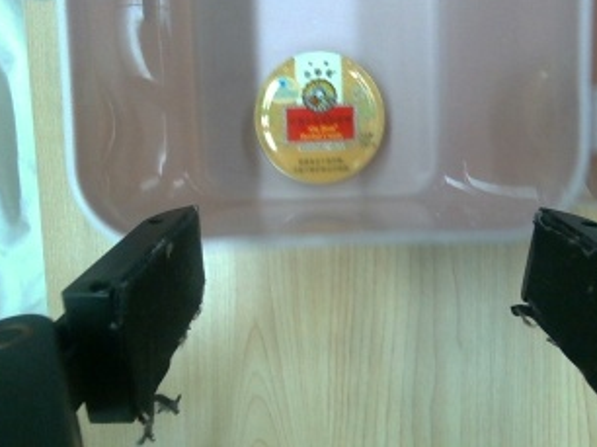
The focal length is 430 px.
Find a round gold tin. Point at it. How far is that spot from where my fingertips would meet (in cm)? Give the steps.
Where the fingertips would meet: pixel (354, 237), depth ≈ 11.2 cm
Round gold tin: pixel (318, 121), depth ≈ 24.1 cm
Forward = object depth - fingertip depth = 24.1 - 11.2 = 12.9 cm
Right of the fingertips ≈ -1.0 cm
Down from the fingertips ≈ -5.8 cm
Total distance = √(forward² + right² + down²) = √(12.9² + (-1.0)² + (-5.8)²) = 14.2 cm
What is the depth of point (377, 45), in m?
0.247
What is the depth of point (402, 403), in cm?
27.2
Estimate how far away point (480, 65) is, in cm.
24.6
